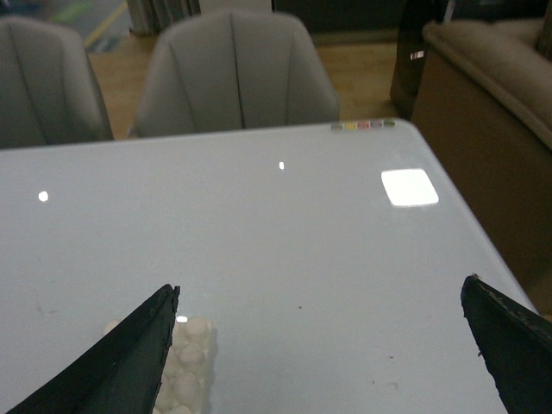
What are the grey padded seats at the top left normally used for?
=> They are chairs, normally used for sitting on.
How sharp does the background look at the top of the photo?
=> Somewhat blurry and soft.
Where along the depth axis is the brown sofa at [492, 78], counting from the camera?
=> 107.5 centimeters
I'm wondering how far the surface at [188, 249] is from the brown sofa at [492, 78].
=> 109.6 centimeters
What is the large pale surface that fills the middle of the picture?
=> It is the top of a white or light grey table.
